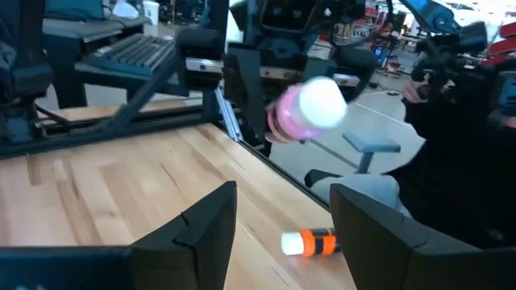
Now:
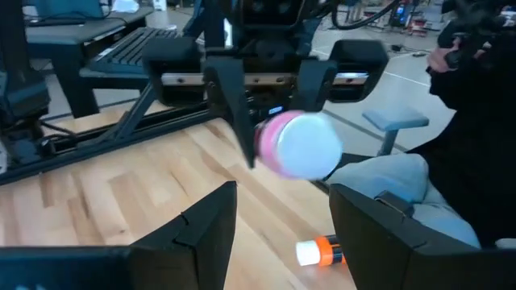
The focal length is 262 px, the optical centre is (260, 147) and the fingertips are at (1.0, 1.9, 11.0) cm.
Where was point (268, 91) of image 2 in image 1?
[274, 85]
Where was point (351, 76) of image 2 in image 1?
[346, 78]
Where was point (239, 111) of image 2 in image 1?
[254, 93]
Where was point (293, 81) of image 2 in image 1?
[296, 77]
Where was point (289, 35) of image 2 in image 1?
[298, 38]
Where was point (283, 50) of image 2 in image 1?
[292, 49]
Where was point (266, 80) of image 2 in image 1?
[275, 74]
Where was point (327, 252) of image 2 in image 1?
[310, 244]
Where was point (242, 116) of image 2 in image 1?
[256, 98]
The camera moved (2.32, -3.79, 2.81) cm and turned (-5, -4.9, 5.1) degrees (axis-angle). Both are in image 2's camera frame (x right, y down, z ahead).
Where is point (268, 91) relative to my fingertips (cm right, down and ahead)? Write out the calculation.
Match in image 1: (274, 85)
Lens distortion: small
Corrected for the turn = (274, 85) rotated by (5, 4.9, -5.1) degrees = (290, 58)
Parallax in y = 58 - 91 = -33 px
Pixels from centre = 58 - 147 = -89 px
Depth = (focal length * move down - pixels from centre * move ahead) / parallax = (262 * (-3.79) - (-89) * 2.81) / (-33) = (-992.98 - (-250.09)) / (-33) = -742.89 / (-33) = 22.5 cm
Right of the camera = (x - centre x) * depth / focal length = (268 - 260) * 22.5 / 262 = 0.7 cm
Down from the camera = (y - centre y) * depth / focal length = (91 - 147) * 22.5 / 262 = -4.8 cm
Offset = (right, down, depth) - fingertips = (0.7, -4.8, 22.5) - (1.0, 1.9, 11.0) = (-0.3, -6.7, 11.5) cm
Is that point where the fingertips would close? no
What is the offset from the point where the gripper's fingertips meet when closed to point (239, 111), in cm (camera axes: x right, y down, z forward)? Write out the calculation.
Match in image 1: (254, 93)
Lens distortion: small
Corrected for the turn = (254, 93) rotated by (5, 4.9, -5.1) degrees = (271, 68)
Parallax in y = 68 - 111 = -43 px
Pixels from centre = 68 - 147 = -79 px
Depth = (focal length * move down - pixels from centre * move ahead) / parallax = (262 * (-3.79) - (-79) * 2.81) / (-43) = (-992.98 - (-221.99)) / (-43) = -770.99 / (-43) = 17.9 cm
Right of the camera = (x - centre x) * depth / focal length = (239 - 260) * 17.9 / 262 = -1.4 cm
Down from the camera = (y - centre y) * depth / focal length = (111 - 147) * 17.9 / 262 = -2.5 cm
Offset = (right, down, depth) - fingertips = (-1.4, -2.5, 17.9) - (1.0, 1.9, 11.0) = (-2.4, -4.4, 6.9) cm
Is that point where the fingertips would close? no
